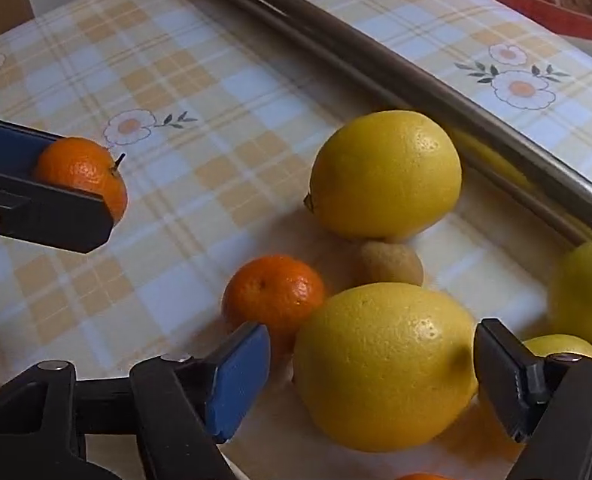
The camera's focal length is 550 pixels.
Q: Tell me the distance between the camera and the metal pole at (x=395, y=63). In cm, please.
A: 28.7
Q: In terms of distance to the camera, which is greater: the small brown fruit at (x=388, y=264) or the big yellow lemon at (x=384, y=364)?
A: small brown fruit
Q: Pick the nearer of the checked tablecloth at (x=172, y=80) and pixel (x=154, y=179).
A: pixel (x=154, y=179)
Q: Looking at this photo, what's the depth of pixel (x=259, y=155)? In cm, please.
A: 28.7
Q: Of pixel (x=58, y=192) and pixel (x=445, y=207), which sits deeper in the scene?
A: pixel (x=445, y=207)
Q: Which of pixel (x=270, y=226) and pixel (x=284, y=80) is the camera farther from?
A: pixel (x=284, y=80)
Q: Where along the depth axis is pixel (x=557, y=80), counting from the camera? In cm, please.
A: 31.9
